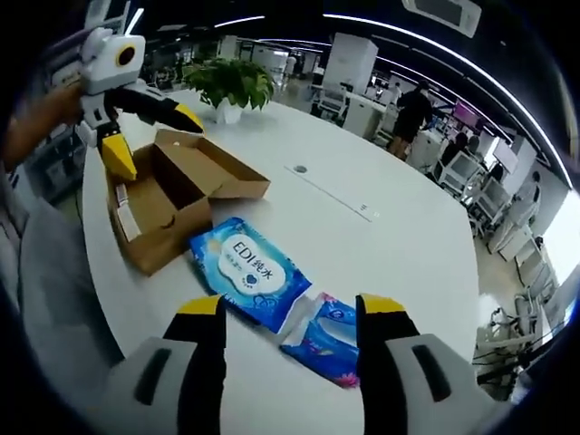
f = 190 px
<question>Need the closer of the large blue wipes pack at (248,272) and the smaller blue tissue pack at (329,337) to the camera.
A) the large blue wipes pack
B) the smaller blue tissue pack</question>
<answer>B) the smaller blue tissue pack</answer>
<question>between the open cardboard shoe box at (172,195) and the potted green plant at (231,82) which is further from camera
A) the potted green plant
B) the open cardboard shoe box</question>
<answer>A) the potted green plant</answer>
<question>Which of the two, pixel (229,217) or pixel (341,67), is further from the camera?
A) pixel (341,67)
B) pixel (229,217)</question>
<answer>A) pixel (341,67)</answer>
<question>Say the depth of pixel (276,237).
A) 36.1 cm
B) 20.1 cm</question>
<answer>A) 36.1 cm</answer>
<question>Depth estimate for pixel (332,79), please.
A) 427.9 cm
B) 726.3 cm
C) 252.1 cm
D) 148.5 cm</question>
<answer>A) 427.9 cm</answer>
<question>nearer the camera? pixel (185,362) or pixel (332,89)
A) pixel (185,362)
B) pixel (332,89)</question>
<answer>A) pixel (185,362)</answer>
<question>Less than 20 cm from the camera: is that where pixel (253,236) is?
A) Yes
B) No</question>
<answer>B) No</answer>
